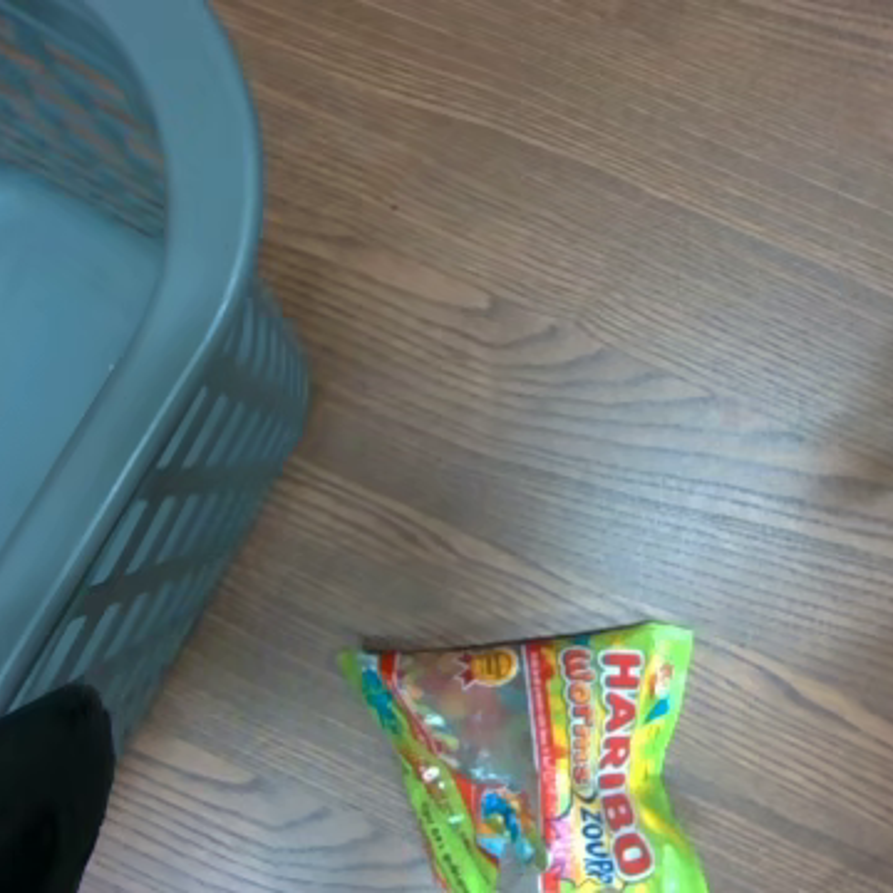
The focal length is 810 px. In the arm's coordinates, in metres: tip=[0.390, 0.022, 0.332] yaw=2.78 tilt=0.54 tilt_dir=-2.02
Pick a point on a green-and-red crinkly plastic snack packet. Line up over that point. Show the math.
Green-and-red crinkly plastic snack packet: pixel (529, 723)
Going straight down, the gripper lands at: (493, 562)
Gap right in the image ~ 0.018 m
Gap up in the image ~ -0.074 m
Image right, in the arm's axes = (cos(yaw), sin(yaw)) = (cos(2.78), sin(2.78)) = (-0.935, 0.354)
Image up, in the arm's axes = (-sin(yaw), cos(yaw)) = (-0.354, -0.935)
Move = gap right * image right + gap up * image up = 0.018 * (-0.935, 0.354) + (-0.074) * (-0.354, -0.935) = (0.009, 0.076) m
Goal = tip + move = (0.390, 0.022) + (0.009, 0.076) = (0.399, 0.098) m
Distance to move = sqrt(0.009**2 + 0.076**2) = 0.077 m
Lined up before moving (within 0.02 m)? 0.077 >= 0.02, so no
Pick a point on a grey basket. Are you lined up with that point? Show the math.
Grey basket: pixel (16, 370)
Going straight down, the gripper lands at: (493, 562)
Gap right in the image ~ -0.259 m
Gap up in the image ~ 0.100 m
Image right, in the arm's axes = (cos(yaw), sin(yaw)) = (cos(2.78), sin(2.78)) = (-0.935, 0.354)
Image up, in the arm's axes = (-sin(yaw), cos(yaw)) = (-0.354, -0.935)
Move = gap right * image right + gap up * image up = -0.259 * (-0.935, 0.354) + 0.100 * (-0.354, -0.935) = (0.207, -0.185) m
Goal = tip + move = (0.390, 0.022) + (0.207, -0.185) = (0.597, -0.163) m
Distance to move = sqrt(0.207**2 + (-0.185)**2) = 0.278 m
Lined up (within 0.02 m)? 0.278 >= 0.02, so no
